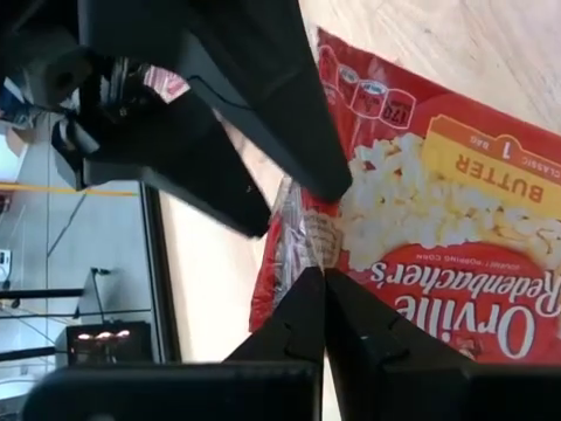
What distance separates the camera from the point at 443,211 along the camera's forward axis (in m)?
0.12

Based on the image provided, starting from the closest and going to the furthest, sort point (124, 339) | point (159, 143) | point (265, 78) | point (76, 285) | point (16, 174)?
point (265, 78), point (159, 143), point (124, 339), point (76, 285), point (16, 174)

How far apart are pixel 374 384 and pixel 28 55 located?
0.13 meters

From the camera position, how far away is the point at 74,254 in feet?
12.91

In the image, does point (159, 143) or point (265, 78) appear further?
point (159, 143)

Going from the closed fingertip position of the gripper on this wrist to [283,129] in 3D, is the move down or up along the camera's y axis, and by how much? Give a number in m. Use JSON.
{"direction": "up", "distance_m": 0.041}

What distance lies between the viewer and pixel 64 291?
3249mm

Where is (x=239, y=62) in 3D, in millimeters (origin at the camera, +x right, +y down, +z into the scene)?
(-10, -36, 94)

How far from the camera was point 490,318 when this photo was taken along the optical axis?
0.12 m

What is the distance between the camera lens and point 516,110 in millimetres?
192

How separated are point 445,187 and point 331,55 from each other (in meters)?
0.06

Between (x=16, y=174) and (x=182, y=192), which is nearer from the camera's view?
(x=182, y=192)

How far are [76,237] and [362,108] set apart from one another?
14.572ft

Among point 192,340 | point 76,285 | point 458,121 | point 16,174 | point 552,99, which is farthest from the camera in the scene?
point 16,174

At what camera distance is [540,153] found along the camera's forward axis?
0.441ft

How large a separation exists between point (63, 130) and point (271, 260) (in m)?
0.10

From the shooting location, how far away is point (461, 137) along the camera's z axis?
0.13m

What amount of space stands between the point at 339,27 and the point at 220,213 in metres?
0.21

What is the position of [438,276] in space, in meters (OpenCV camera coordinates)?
(0.051, 0.021, 0.121)

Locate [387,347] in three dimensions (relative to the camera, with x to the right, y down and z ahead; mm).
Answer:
(18, 23, 62)

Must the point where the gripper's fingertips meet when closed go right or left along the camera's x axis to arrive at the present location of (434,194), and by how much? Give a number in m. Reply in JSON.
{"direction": "right", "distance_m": 0.040}

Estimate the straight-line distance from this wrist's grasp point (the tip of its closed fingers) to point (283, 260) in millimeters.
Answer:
13

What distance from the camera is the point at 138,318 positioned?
103.22 inches

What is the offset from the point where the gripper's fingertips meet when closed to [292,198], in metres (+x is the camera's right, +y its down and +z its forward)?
(-0.008, -0.024, 0.004)

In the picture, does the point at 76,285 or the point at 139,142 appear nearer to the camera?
the point at 139,142

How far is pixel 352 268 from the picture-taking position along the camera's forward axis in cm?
11.4

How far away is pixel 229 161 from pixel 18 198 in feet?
24.16
